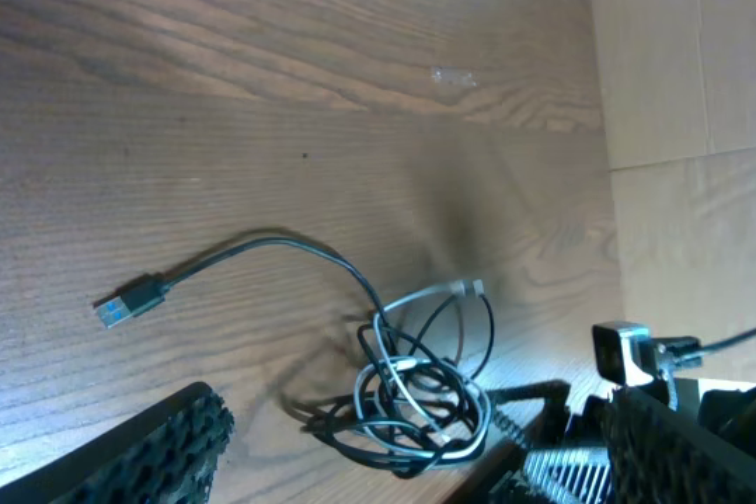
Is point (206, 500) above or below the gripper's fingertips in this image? Below.
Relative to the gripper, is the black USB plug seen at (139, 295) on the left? Yes.
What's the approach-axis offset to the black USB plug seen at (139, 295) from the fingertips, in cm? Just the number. 13.8
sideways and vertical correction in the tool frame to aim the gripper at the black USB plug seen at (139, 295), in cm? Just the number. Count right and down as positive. -14.9, 5.7
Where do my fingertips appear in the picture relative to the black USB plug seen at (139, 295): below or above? Below.
